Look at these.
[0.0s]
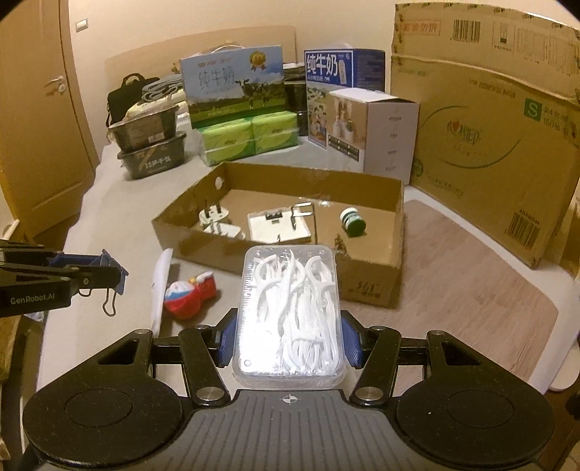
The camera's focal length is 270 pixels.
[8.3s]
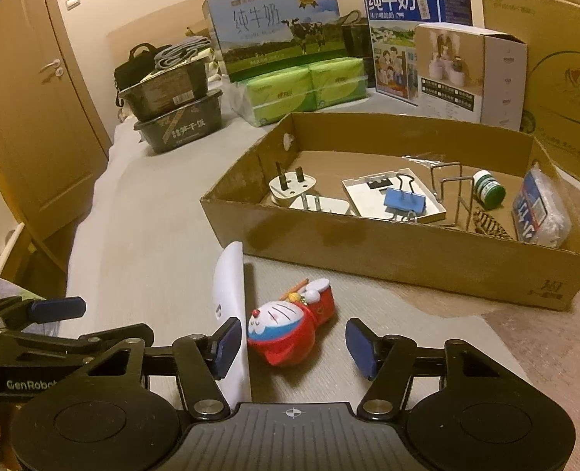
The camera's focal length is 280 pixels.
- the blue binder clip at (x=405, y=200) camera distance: 0.264 metres
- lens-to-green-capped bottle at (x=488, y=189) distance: 0.246 metres
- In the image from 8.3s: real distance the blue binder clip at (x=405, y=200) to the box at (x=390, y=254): 0.090 metres
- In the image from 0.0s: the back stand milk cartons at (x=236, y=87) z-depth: 0.611 metres
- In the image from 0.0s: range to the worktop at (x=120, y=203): 0.557 metres
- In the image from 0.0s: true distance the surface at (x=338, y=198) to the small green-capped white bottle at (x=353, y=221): 0.097 metres
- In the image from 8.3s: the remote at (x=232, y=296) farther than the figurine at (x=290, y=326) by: 0.036 metres
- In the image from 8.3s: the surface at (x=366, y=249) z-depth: 0.206 metres
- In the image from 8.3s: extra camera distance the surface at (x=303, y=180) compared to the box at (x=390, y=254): 0.120 metres
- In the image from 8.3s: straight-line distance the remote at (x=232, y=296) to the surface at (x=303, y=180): 0.167 metres
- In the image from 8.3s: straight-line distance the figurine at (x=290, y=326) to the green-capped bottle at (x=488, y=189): 0.244 metres
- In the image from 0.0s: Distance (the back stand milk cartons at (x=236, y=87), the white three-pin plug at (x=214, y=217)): 0.418 metres
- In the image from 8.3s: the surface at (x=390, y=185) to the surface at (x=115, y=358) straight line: 0.310 metres
